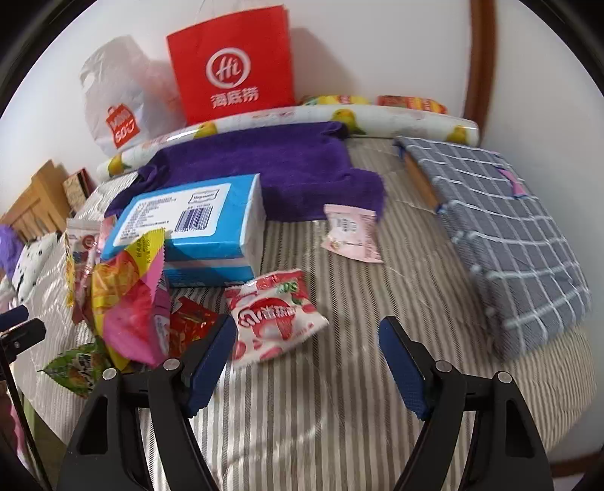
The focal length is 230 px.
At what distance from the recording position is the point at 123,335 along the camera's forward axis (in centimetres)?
11.3

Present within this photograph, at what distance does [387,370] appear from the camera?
0.157m

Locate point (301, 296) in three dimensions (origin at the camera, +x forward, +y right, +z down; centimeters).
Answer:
(18.1, -0.4, 3.1)

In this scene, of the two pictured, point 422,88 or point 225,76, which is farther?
point 422,88

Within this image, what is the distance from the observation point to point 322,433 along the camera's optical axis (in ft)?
0.432

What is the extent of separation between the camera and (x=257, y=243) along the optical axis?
0.678ft

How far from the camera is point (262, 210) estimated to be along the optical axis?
9.24 inches

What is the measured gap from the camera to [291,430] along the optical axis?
0.133 m

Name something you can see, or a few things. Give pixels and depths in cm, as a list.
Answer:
- red-and-white lychee packet [271, 320]: 16.4 cm
- grey checked pouch [502, 227]: 21.0 cm
- small pink packet [351, 232]: 22.8 cm
- purple towel [271, 166]: 32.4 cm
- blue box [188, 222]: 18.0 cm

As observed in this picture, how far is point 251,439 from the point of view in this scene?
0.421ft

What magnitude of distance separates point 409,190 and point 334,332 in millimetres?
222

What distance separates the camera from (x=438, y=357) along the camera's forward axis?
0.157 m

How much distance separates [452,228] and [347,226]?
0.110 meters

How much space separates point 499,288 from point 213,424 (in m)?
0.269

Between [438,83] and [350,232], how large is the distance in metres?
0.541

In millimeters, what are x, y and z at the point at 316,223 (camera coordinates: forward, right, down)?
(255, 11, -37)

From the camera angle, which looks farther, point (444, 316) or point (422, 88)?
point (422, 88)

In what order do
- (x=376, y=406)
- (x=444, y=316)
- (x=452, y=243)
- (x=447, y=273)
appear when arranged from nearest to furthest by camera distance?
1. (x=376, y=406)
2. (x=444, y=316)
3. (x=447, y=273)
4. (x=452, y=243)
